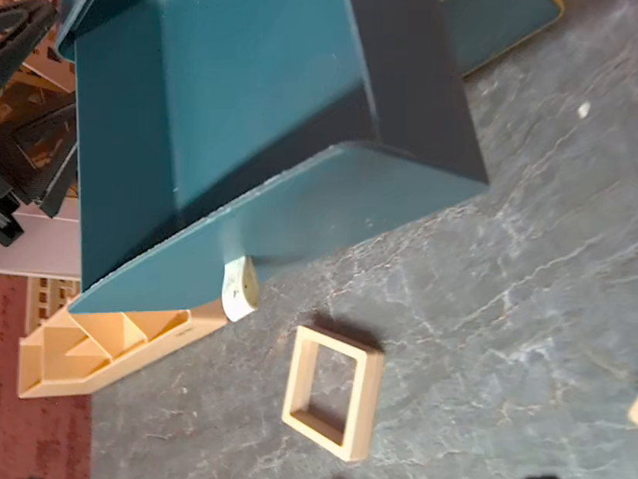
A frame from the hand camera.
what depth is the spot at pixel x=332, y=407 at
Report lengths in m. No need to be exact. Estimated at 0.39 metres.
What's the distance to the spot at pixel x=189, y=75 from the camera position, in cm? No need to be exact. Around 29 centimetres.
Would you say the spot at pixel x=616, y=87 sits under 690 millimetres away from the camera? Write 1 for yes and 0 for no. 1
